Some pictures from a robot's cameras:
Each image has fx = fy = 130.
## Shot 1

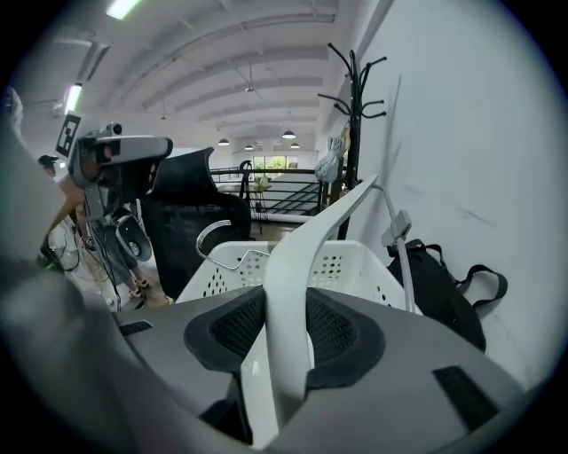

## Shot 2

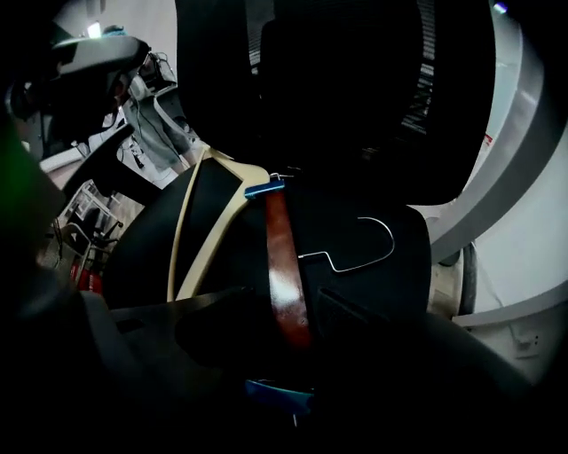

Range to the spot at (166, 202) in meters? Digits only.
0.219

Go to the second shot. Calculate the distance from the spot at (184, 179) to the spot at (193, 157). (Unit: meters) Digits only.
1.105

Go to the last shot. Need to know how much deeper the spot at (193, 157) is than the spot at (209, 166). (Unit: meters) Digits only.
0.752

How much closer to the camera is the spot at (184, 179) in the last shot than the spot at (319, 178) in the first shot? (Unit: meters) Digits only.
0.359

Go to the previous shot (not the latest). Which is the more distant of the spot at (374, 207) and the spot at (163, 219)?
spot at (374, 207)

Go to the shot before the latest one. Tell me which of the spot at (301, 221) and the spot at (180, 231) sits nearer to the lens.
spot at (180, 231)

